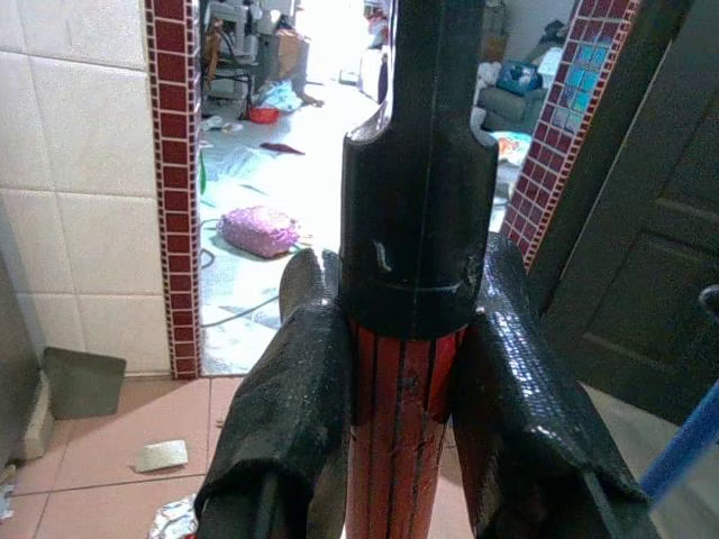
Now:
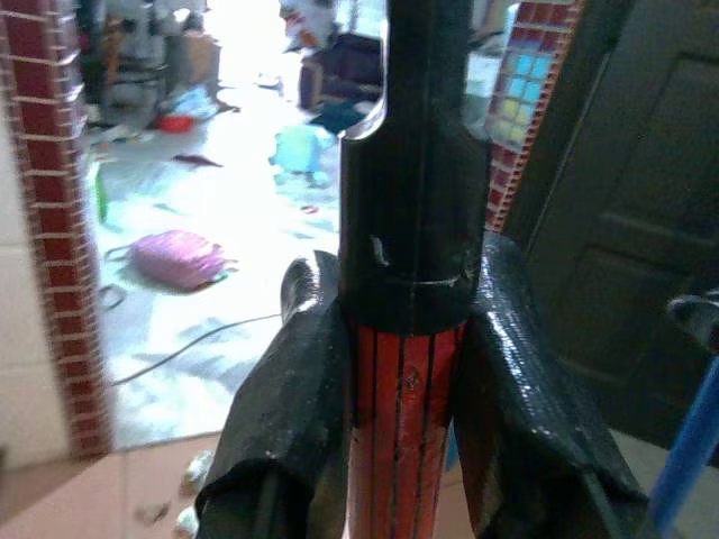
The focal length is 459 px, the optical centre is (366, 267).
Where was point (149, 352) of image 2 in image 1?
[233, 304]
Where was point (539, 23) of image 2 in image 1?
[600, 15]
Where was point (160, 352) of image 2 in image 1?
[241, 305]
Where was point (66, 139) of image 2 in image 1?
[189, 111]
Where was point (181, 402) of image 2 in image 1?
[257, 346]
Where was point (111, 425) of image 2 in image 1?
[202, 355]
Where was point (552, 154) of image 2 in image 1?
[607, 140]
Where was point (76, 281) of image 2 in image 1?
[187, 227]
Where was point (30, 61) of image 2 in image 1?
[171, 50]
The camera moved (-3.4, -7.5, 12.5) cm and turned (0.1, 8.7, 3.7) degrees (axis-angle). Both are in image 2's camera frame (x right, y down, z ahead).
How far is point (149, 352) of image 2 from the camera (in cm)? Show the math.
Match in image 1: (233, 304)
Lens distortion: small
Corrected for the turn = (233, 304) rotated by (-0.1, -8.7, -3.7) degrees = (156, 318)
Parallax in y = 318 − 352 = -34 px
Pixels from centre = 318 − 267 = 51 px
Depth = (focal length × move down − pixels from centre × move ahead) ÷ parallax = (459 × (-7.5) − 51 × 12.5) ÷ (-34) = (-3442.5 − 637.5) ÷ (-34) = -4080 ÷ (-34) = 120.0 cm
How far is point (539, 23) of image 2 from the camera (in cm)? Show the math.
Match in image 1: (600, 15)
Lens distortion: small
Corrected for the turn = (600, 15) rotated by (-0.1, -8.7, -3.7) degrees = (503, 19)
Parallax in x = 503 − 539 = -36 px
Pixels from centre = 503 − 366 = 137 px
Depth = (focal length × move right − pixels from centre × move ahead) ÷ parallax = (459 × (-3.4) − 137 × 12.5) ÷ (-36) = (-1560.6 − 1712.5) ÷ (-36) = -3273.1 ÷ (-36) = 90.9 cm
